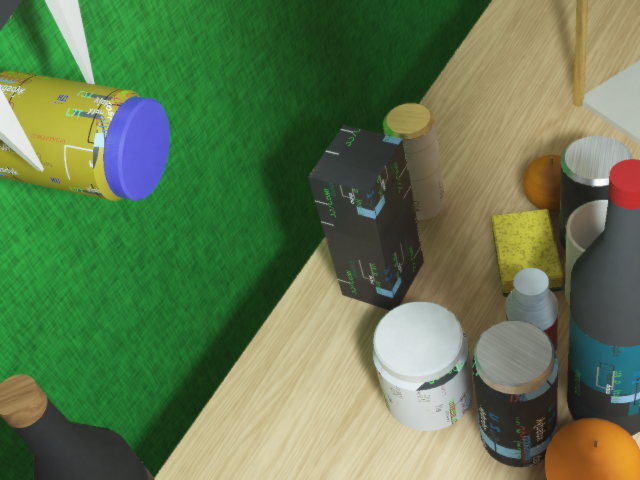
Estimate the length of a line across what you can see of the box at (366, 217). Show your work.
Real span: about 9.5 cm
Edges: (322, 225), (414, 209)
Span in the image = sqrt((414 - 322)^2 + (225 - 209)^2) = 93 px
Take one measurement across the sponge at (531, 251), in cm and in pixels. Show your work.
Real span: about 5.9 cm
Edges: (497, 257), (556, 248)
Span in the image = sqrt((556 - 497)^2 + (257 - 248)^2) = 60 px
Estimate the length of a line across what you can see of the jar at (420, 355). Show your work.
Real span: about 12.1 cm
Edges: (413, 302), (431, 430)
Span in the image = sqrt((431 - 413)^2 + (430 - 302)^2) = 129 px
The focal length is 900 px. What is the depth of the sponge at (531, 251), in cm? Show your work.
Depth = focal length * real span / span in the image = 900 * 5.9 / 60 = 88.5 cm
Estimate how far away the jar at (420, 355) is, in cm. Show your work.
Depth = focal length * real span / span in the image = 900 * 12.1 / 129 = 84.4 cm
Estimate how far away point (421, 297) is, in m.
0.943
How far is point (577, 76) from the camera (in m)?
1.043
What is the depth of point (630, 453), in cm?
72.6
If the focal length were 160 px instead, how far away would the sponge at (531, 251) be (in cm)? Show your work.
Depth = focal length * real span / span in the image = 160 * 5.9 / 60 = 15.7 cm
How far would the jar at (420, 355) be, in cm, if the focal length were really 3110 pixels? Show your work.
Depth = focal length * real span / span in the image = 3110 * 12.1 / 129 = 291.7 cm
